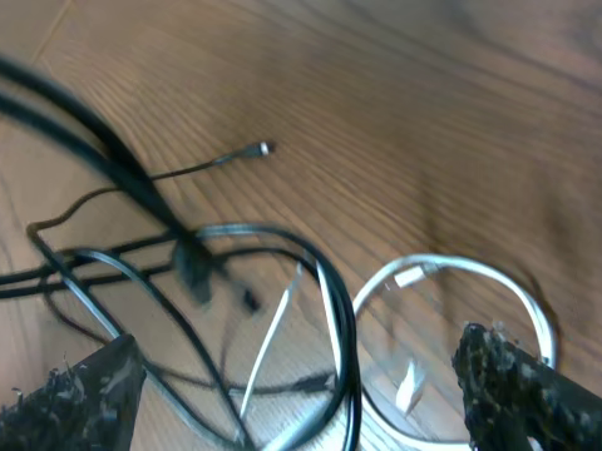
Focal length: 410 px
the spot at (532, 345) range from camera (cm):
20.8
the spot at (548, 326) z distance from camera (cm):
20.6
depth of the spot at (350, 152) (cm):
30.2
estimated 3D distance, the spot at (434, 332) to the spot at (350, 152) (cm):
13.9
the spot at (434, 332)-to-spot at (19, 198) depth gap (cm):
36.5
the spot at (548, 326) → the spot at (19, 198) length (cm):
68.4
3D dist the spot at (573, 404) to the spot at (532, 345) (cm):
16.4
